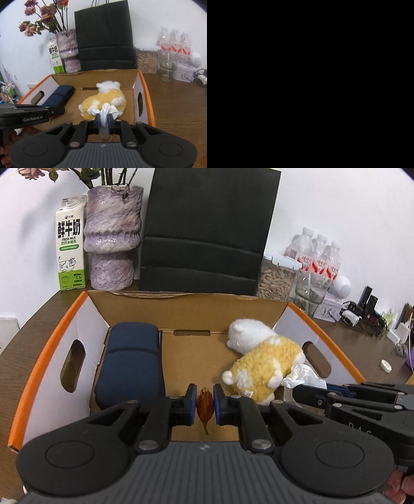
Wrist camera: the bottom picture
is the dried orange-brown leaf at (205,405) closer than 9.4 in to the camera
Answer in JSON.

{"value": true}

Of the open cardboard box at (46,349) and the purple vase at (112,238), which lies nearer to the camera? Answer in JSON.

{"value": "open cardboard box"}

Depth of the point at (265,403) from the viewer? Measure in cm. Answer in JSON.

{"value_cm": 19.7}

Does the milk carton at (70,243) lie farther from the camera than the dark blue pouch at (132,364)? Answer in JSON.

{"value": true}

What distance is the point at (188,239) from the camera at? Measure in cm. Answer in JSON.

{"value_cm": 35.1}

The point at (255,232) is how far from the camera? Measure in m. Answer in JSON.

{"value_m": 0.343}

